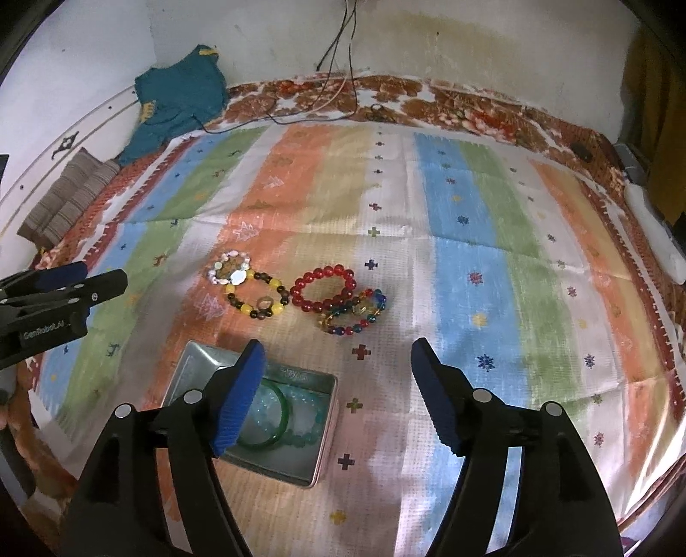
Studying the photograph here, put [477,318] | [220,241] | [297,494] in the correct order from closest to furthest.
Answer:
[297,494]
[477,318]
[220,241]

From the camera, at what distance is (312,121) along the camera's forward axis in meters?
0.618

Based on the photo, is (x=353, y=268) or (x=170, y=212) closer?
(x=353, y=268)

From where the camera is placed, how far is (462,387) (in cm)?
8.1

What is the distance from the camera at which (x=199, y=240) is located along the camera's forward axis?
0.369 m

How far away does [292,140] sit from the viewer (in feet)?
1.801

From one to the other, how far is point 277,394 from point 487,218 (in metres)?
0.408

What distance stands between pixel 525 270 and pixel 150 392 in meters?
0.525

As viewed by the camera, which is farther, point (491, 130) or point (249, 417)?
point (491, 130)

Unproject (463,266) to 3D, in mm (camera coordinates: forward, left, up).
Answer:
(330, -163, 18)

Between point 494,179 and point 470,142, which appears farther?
point 470,142

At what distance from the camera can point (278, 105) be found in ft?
2.312

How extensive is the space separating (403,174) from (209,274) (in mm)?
376

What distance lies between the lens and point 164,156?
0.585 m

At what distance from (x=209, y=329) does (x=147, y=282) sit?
15.6 cm

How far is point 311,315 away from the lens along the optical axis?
0.300 metres

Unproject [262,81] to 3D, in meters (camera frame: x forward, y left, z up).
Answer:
(0.800, 0.317, 0.794)

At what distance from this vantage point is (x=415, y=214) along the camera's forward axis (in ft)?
1.275

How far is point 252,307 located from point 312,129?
0.502m

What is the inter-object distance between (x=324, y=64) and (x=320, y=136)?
1.668 ft

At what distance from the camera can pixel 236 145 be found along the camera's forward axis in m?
0.560

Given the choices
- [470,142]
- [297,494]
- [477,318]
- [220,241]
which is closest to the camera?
[297,494]

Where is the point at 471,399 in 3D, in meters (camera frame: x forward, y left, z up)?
(0.073, -0.043, -0.039)
